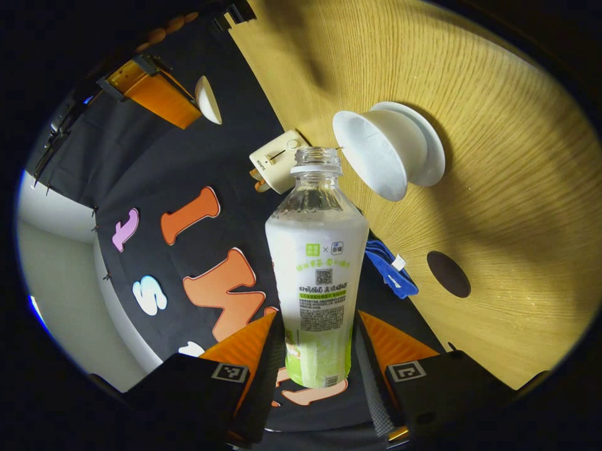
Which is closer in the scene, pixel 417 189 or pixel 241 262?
pixel 417 189

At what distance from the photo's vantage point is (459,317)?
0.809ft

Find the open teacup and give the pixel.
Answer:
[369, 153]

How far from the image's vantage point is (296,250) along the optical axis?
9.1 cm

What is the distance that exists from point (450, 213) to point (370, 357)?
15.2 cm

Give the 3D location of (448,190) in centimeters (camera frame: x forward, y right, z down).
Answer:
(12.9, 11.9, -3.4)

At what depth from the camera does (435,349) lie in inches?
17.78

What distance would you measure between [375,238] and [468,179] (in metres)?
0.40

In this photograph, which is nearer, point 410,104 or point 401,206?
point 410,104

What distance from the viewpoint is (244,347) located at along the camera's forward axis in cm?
8.7

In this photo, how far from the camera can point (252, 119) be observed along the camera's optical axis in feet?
1.89

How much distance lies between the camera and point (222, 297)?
0.62 m

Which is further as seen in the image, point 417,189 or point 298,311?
point 417,189

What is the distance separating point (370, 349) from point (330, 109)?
28.6 centimetres

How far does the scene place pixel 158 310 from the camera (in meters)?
0.69

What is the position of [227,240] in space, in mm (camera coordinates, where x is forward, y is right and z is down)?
(672, -258, 60)

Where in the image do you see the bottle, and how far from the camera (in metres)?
[316,263], 0.090 metres

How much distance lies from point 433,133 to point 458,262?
0.17 metres

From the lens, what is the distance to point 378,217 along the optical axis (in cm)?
36.2
